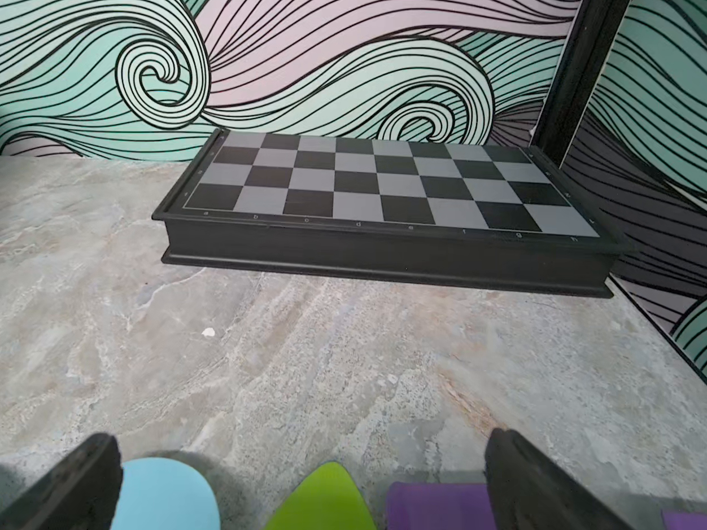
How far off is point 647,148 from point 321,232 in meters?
0.297

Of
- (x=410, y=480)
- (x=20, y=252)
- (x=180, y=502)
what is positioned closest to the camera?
(x=180, y=502)

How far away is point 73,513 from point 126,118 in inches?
18.19

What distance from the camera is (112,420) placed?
19.0cm

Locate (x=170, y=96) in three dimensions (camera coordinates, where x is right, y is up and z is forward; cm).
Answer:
(-22.0, 18.9, 41.5)

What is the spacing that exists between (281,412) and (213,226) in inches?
5.51

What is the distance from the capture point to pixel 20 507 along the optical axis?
2.48 inches

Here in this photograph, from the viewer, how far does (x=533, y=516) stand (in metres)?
0.088

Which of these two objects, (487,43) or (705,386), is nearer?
(705,386)

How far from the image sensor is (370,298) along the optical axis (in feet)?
0.962

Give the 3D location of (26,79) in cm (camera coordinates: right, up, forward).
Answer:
(-38.1, 20.1, 37.4)

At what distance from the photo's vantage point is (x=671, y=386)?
0.271 m

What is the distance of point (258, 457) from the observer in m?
0.193

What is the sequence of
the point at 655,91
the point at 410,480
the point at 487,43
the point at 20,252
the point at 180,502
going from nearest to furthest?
1. the point at 180,502
2. the point at 410,480
3. the point at 20,252
4. the point at 655,91
5. the point at 487,43

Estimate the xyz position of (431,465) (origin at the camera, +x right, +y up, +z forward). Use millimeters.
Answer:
(37, -94, 208)

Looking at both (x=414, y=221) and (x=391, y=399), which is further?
(x=414, y=221)

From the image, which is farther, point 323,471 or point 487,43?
point 487,43

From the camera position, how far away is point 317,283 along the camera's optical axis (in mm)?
298

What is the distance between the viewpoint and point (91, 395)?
0.198 meters

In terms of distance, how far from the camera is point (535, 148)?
0.445 m

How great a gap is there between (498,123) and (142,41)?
17.21 inches

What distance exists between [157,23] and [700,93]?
490mm

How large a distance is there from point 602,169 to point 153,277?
1.454 ft
